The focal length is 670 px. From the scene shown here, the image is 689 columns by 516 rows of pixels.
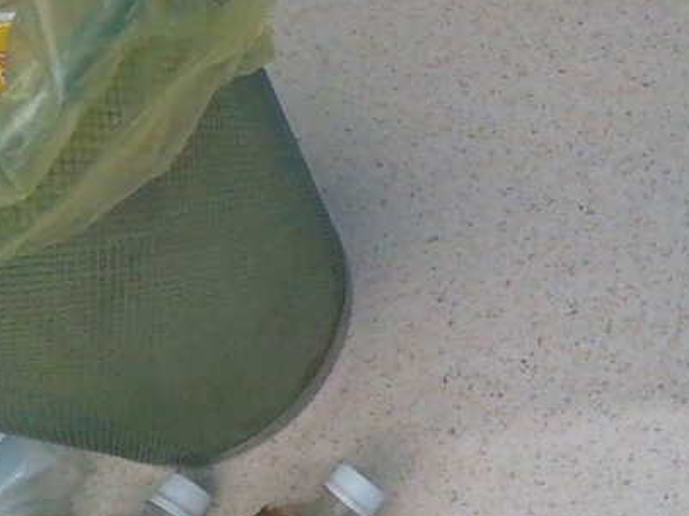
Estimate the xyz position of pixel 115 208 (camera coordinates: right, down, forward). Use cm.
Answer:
(-6.8, -1.5, 20.7)

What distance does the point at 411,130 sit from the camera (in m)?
0.484

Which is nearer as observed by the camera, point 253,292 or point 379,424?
point 253,292

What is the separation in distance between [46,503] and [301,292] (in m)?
0.226

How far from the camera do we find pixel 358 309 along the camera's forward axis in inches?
16.98

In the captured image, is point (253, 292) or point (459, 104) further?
point (459, 104)

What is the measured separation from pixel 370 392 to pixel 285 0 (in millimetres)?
356

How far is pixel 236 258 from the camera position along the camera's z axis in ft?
0.909

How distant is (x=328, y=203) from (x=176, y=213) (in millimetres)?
248

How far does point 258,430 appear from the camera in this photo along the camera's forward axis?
0.387 m

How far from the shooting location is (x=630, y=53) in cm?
46.2

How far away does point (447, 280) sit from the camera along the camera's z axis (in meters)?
0.422

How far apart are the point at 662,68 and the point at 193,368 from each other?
1.211ft

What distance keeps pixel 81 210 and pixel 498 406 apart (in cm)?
26.9

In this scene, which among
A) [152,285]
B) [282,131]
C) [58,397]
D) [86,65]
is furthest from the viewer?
[282,131]

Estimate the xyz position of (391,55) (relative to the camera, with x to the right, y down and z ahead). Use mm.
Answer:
(37, -155, 522)

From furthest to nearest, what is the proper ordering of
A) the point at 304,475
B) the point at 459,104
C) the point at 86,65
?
the point at 459,104
the point at 304,475
the point at 86,65

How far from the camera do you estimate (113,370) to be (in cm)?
26.0

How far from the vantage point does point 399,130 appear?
487 mm

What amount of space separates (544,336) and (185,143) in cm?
25.0

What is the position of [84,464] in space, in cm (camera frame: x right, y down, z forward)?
(-16.7, 13.3, 43.6)

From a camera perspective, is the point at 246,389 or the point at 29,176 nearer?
the point at 29,176

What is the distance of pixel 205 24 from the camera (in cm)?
18.7
